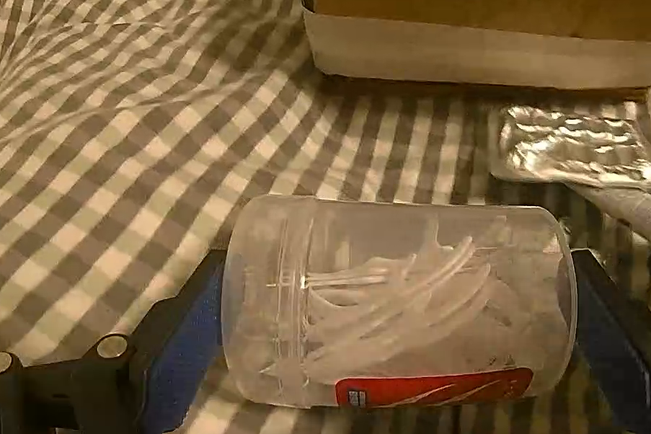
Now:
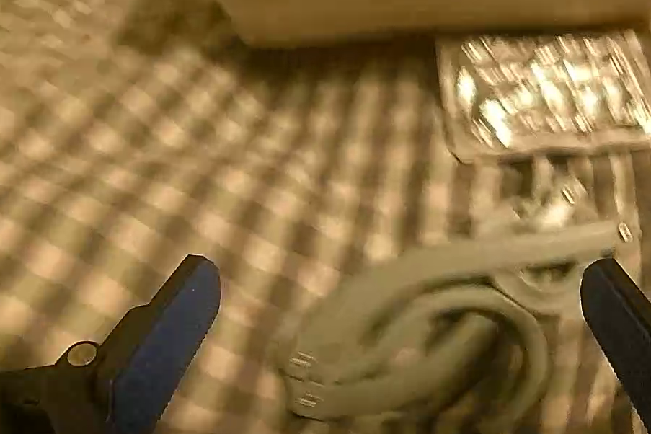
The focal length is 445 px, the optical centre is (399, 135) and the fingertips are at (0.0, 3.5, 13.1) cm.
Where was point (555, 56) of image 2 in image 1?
[575, 115]
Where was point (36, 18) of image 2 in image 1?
[109, 9]
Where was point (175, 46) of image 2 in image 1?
[261, 65]
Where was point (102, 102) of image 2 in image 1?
[209, 112]
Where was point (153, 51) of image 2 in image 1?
[241, 67]
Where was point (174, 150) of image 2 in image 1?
[271, 161]
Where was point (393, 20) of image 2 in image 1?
[453, 72]
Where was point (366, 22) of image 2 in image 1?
[431, 71]
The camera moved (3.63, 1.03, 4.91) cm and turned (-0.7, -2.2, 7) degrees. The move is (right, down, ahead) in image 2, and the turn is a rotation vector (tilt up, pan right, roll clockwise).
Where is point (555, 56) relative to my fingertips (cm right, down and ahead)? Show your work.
Same point in image 1: (575, 115)
Lens distortion: small
Without the rotation = (575, 115) rotated by (0.7, 2.2, -7) degrees = (591, 86)
Disparity in x = 591 − 555 = 36 px
Pixels from centre = 591 − 399 = 192 px
Depth = (focal length × move right − pixels from centre × move ahead) ÷ disparity = (445 × 3.63 − 192 × 4.91) ÷ 36 = (1615.35 − 942.72) ÷ 36 = 672.63 ÷ 36 = 18.7 cm
Right of the camera ≈ 7.0 cm
Down from the camera ≈ -3.5 cm
From the fingertips = (right, down, depth) − fingertips = (7.0, -3.5, 18.7) − (0.0, 3.5, 13.1) = (7.0, -7.0, 5.6) cm
Would the fingertips close on that exact spot? no
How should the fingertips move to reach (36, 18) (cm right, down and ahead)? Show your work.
Same point in image 1: (109, 9)
Lens distortion: too large to triangulate
Depth by eye ≈ 20.6 cm
Right of the camera ≈ -23.2 cm
Down from the camera ≈ -7.5 cm
From the fingertips = (right, down, depth) − fingertips = (-23.2, -7.5, 20.6) − (0.0, 3.5, 13.1) = (-23.2, -11.0, 7.5) cm
Would the fingertips close on that exact spot? no
